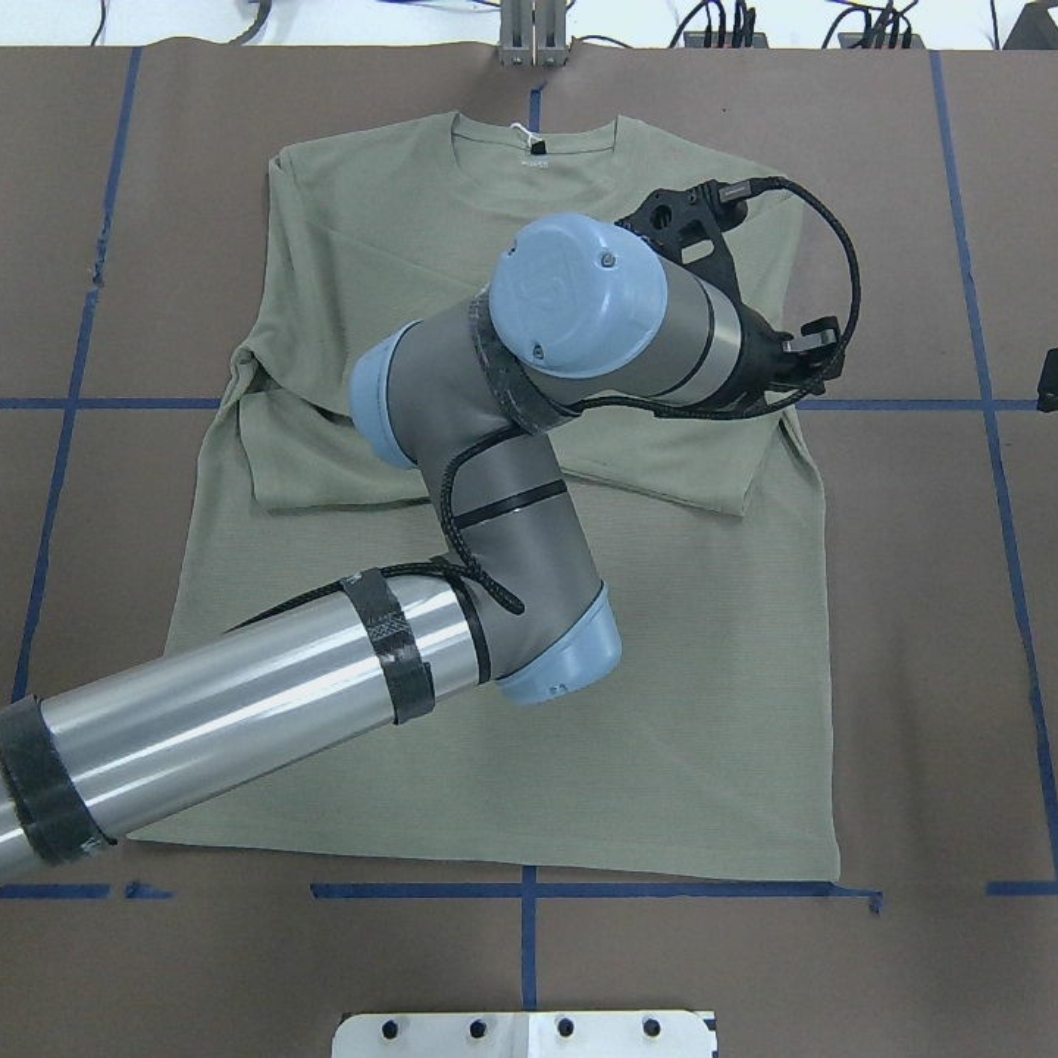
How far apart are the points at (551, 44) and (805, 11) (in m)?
0.380
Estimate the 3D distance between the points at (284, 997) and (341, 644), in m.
0.362
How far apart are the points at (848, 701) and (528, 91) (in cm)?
66.2
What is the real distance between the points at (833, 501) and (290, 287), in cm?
51.5
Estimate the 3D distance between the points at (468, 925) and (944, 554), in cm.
48.2
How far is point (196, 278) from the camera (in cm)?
93.8
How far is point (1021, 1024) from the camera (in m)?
0.730
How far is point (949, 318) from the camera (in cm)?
93.4
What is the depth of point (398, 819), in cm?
76.9
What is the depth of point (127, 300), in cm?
93.3
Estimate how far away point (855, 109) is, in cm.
102.2
